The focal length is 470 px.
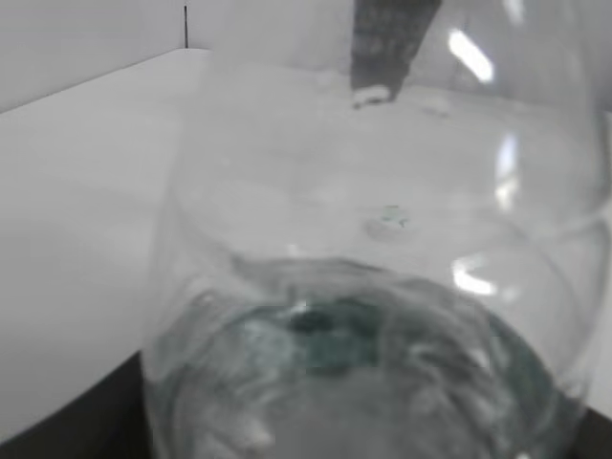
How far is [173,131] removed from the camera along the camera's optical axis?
0.384 metres

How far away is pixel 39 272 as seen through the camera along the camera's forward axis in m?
0.200

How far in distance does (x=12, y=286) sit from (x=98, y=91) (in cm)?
30.4

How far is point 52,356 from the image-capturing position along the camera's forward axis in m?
0.163

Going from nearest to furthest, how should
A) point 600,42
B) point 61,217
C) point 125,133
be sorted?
point 61,217 < point 125,133 < point 600,42

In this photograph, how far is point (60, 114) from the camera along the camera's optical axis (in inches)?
14.79

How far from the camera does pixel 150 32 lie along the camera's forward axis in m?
0.600

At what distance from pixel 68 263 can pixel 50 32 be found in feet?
0.994

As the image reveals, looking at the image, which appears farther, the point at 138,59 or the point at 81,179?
the point at 138,59

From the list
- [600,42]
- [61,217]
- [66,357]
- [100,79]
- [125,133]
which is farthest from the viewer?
[600,42]

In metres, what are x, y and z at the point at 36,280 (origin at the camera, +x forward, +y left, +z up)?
(0.195, 0.111, -0.027)

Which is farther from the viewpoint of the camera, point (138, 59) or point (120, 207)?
point (138, 59)

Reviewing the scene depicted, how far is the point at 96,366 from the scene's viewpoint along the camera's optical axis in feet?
0.536

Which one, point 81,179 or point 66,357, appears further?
point 81,179

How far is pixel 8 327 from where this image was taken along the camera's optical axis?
17.0 centimetres

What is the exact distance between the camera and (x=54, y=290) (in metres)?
0.193

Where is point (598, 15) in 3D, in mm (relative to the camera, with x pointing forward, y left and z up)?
(606, -373, 254)

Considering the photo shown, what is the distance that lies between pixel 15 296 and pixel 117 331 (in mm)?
42

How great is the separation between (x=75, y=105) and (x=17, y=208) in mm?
189

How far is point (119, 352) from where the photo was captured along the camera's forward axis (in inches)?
6.76

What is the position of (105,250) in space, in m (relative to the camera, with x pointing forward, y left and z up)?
(0.226, 0.096, -0.017)

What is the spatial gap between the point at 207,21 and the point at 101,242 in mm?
546

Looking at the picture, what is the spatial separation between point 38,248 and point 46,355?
0.070 m
